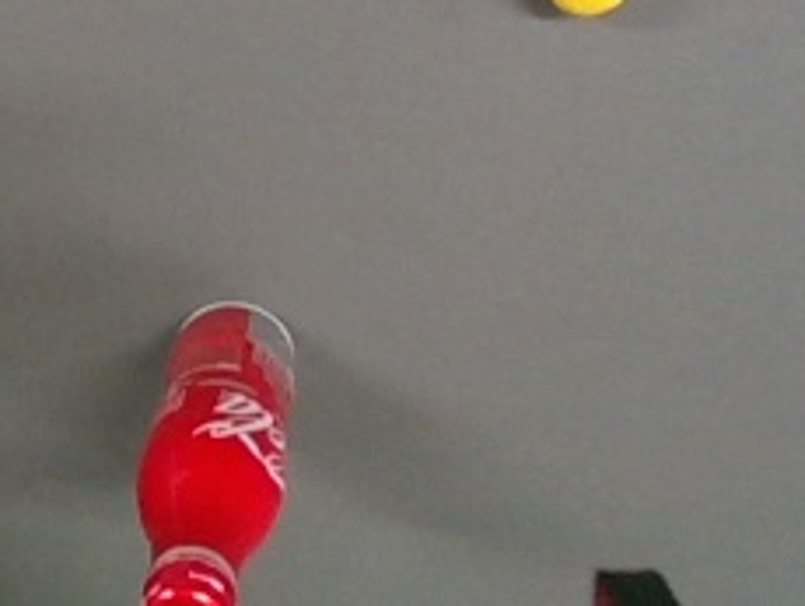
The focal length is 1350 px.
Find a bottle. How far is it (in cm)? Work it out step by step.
Location: (215, 467)
Edges: (141, 464), (280, 500)
Apparent size = √((280 - 141)² + (500 - 464)²) = 144 px
Real size ≈ 4.9 cm
Depth = focal length · real size / apparent size = 1350 · 4.9 / 144 = 45.9 cm
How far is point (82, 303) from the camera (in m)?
0.573
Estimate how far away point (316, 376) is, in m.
0.578
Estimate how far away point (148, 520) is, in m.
0.449
